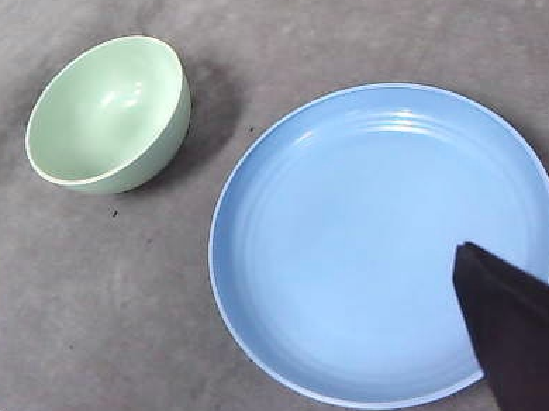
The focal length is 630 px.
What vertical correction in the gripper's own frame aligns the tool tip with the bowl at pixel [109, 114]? Down by 128 mm.
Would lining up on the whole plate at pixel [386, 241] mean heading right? Yep.
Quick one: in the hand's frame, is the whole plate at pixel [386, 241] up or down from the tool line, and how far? Down by 136 mm.
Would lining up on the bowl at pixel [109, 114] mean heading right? Nope.
